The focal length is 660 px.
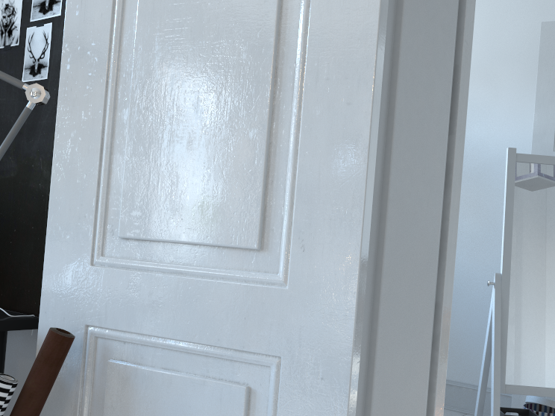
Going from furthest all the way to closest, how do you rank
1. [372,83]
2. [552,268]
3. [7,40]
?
1. [552,268]
2. [7,40]
3. [372,83]

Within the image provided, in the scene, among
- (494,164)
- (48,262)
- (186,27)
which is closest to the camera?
(186,27)

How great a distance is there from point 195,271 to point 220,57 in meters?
0.37

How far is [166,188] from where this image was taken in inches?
47.1

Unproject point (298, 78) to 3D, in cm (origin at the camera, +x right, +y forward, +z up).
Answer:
(4, 109, 21)

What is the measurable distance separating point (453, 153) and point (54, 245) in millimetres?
800

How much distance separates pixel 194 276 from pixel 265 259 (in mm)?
143

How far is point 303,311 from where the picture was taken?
1.04 meters

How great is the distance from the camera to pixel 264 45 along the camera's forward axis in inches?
44.2

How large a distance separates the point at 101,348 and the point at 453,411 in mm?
3248

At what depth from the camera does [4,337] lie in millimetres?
1372

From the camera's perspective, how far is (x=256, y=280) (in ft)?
3.59

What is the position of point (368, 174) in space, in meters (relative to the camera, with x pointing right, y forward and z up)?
(0.14, 1.01, 0.05)

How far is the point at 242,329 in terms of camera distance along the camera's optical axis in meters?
1.09

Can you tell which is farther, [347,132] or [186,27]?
[186,27]

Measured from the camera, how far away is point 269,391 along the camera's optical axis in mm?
1064

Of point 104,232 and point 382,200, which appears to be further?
point 104,232

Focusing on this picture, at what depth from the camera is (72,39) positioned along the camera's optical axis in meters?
1.34

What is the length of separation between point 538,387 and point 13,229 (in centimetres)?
234

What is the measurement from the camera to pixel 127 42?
1.28 meters

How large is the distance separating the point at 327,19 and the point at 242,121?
0.22 metres

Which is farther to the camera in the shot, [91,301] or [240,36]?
[91,301]

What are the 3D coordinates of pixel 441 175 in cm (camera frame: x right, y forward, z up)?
(31, 123, 6)
